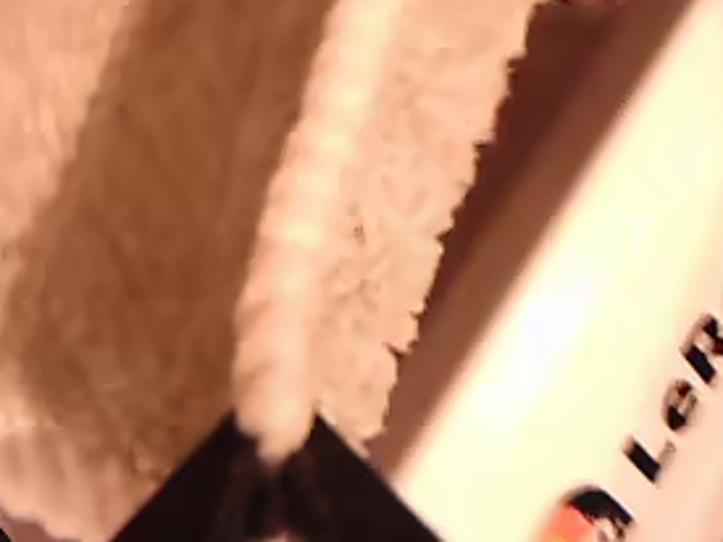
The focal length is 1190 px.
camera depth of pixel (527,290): 28.2 cm.
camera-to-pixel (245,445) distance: 12.1 cm.
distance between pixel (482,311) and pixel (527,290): 1.1 cm.
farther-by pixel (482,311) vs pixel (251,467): 16.5 cm.
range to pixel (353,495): 11.0 cm.
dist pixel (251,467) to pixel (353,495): 1.3 cm.
